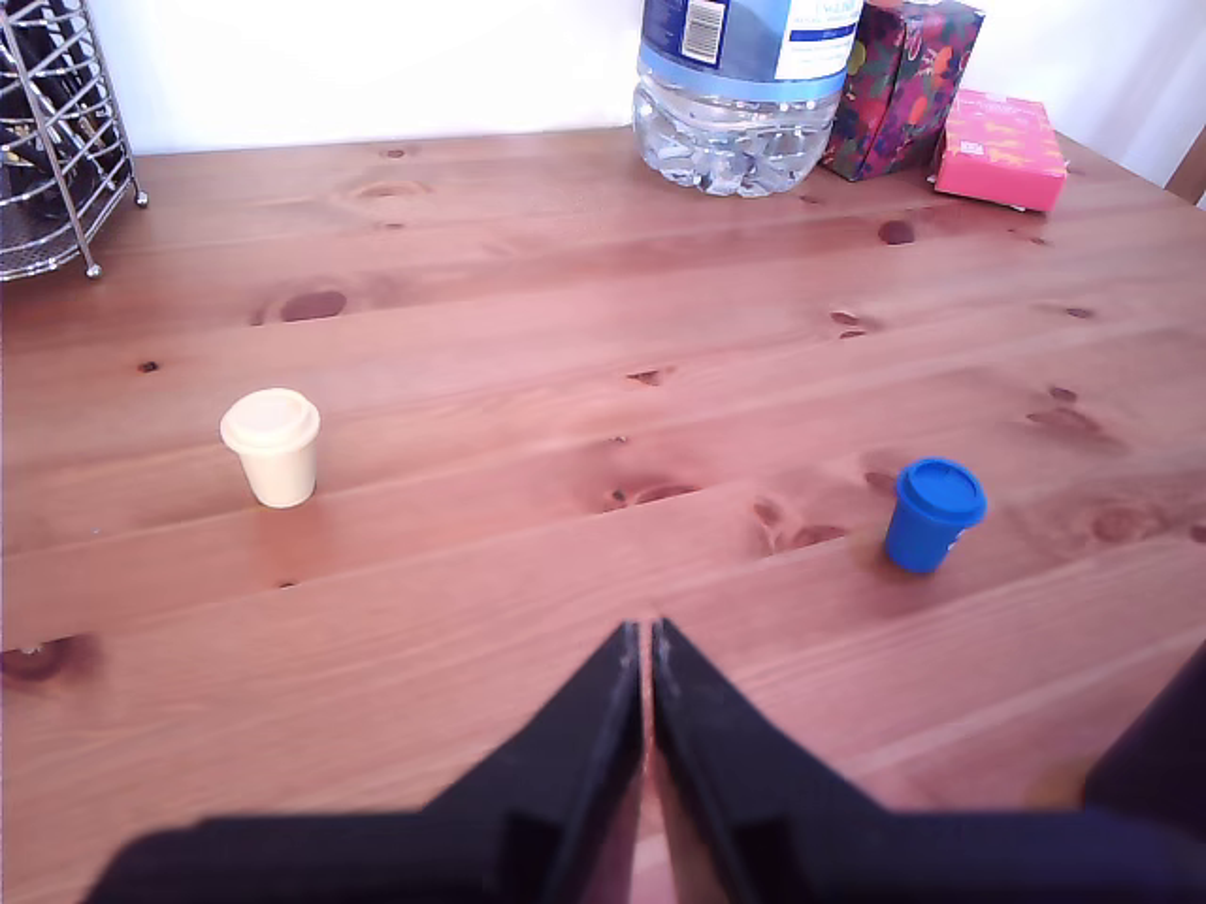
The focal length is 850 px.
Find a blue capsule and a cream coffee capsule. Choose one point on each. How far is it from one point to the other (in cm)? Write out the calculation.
Blue capsule: pixel (933, 515), depth ≈ 34.6 cm
Cream coffee capsule: pixel (274, 447), depth ≈ 33.6 cm
Gap across the image ≈ 26.5 cm
Depth gap = 34.6 - 33.6 = 1.0 cm
Straight-line distance = √(gap across the image² + depth gap²) = √(26.5² + 1.0²) = 26.5 cm
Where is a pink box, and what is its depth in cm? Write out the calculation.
Position in the image: (999, 149)
Opposite edges: (944, 138), (1067, 164)
Size in pixels = √((1067 - 944)² + (164 - 138)²) = 126 px
Actual size ≈ 9.4 cm
Depth = focal length · actual size / size in pixels = 850 · 9.4 / 126 = 63.4 cm
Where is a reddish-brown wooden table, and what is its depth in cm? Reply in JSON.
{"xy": [568, 377], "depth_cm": 45.6}
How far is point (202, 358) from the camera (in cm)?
43.6
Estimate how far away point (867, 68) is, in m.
0.636
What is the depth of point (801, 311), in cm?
52.9
